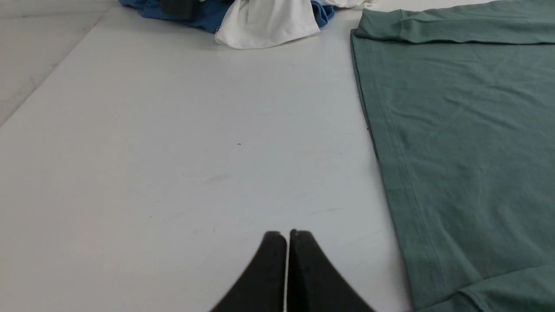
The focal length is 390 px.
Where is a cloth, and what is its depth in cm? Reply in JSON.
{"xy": [265, 23], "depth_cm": 53.5}
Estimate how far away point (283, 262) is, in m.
0.094
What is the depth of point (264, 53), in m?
0.522
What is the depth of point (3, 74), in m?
0.542
